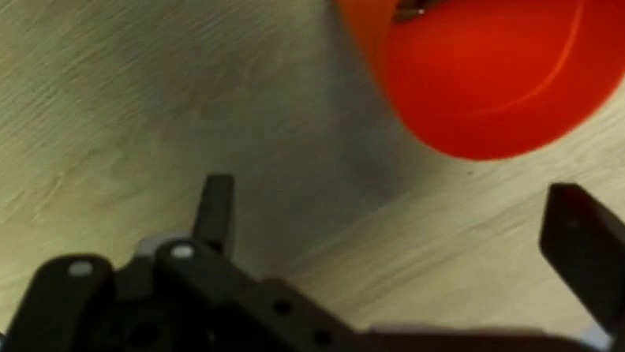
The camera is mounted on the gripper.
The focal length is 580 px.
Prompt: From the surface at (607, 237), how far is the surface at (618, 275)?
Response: I get 0.8 cm.

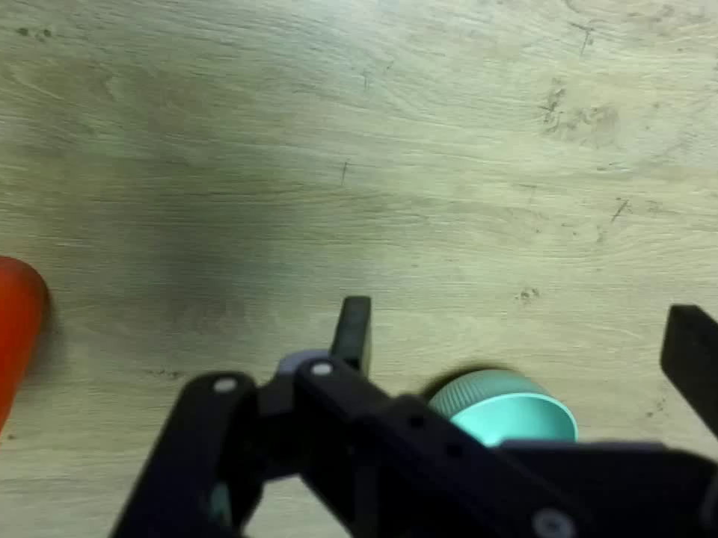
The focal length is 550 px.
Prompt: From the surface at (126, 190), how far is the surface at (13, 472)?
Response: I get 26.4 cm.

